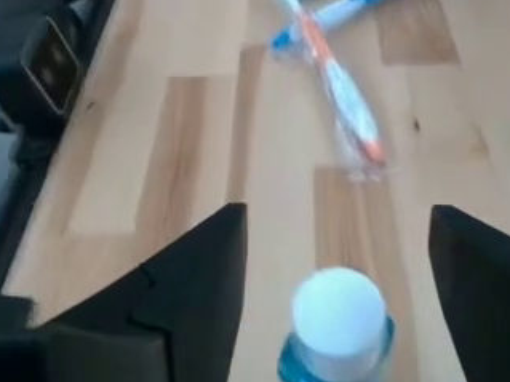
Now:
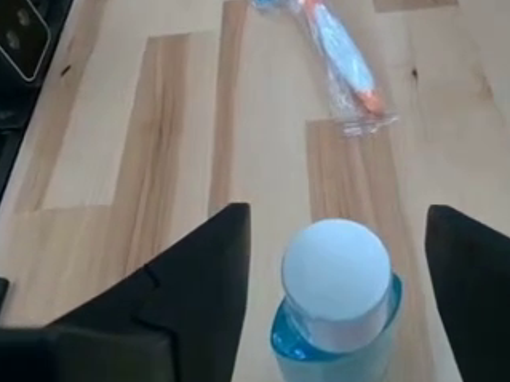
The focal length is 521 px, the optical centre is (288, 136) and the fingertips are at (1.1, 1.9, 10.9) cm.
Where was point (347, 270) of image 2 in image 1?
[346, 309]
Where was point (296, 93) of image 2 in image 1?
[306, 139]
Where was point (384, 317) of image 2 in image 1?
[378, 351]
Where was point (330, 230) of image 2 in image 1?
[333, 275]
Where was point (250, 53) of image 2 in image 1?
[264, 99]
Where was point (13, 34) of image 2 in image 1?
[48, 70]
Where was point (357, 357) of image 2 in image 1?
out of view
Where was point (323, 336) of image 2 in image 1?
[324, 368]
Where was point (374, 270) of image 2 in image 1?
[371, 310]
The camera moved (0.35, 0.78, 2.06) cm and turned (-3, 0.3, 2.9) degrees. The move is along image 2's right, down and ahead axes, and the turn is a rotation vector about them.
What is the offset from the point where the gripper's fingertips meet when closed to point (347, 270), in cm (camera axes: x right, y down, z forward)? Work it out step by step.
Match in image 1: (346, 309)
Lens distortion: small
Without the rotation = (346, 309) rotated by (3, -0.3, -2.9) degrees = (350, 276)
Parallax in y = 276 - 270 = 6 px, too small to triangulate
Estimated depth ≈ 10.6 cm
Right of the camera = (x - centre x) · depth / focal length = (347 - 288) · 10.6 / 521 = 1.2 cm
Down from the camera = (y - centre y) · depth / focal length = (270 - 136) · 10.6 / 521 = 2.7 cm
From the fingertips = (right, down, depth) - fingertips = (1.2, 2.7, 10.6) - (1.1, 1.9, 10.9) = (0.1, 0.8, -0.3) cm
If I closed now, would that point be between the fingertips? yes
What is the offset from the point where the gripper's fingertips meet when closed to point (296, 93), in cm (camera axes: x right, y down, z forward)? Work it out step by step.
Match in image 1: (306, 139)
Lens distortion: small
Without the rotation = (306, 139) rotated by (3, -0.3, -2.9) degrees = (303, 111)
Parallax in y = 111 - 93 = 18 px
Pixels from centre = 111 - 136 = -25 px
Depth = (focal length · move down - pixels from centre · move ahead) / parallax = (521 · 0.78 - (-25) · 2.06) / 18 = (406.38 - (-51.5)) / 18 = 457.88 / 18 = 25.4 cm
Right of the camera = (x - centre x) · depth / focal length = (296 - 288) · 25.4 / 521 = 0.4 cm
Down from the camera = (y - centre y) · depth / focal length = (93 - 136) · 25.4 / 521 = -2.1 cm
From the fingertips = (right, down, depth) - fingertips = (0.4, -2.1, 25.4) - (1.1, 1.9, 10.9) = (-0.7, -4.0, 14.5) cm
If I closed now, would that point be between the fingertips? no
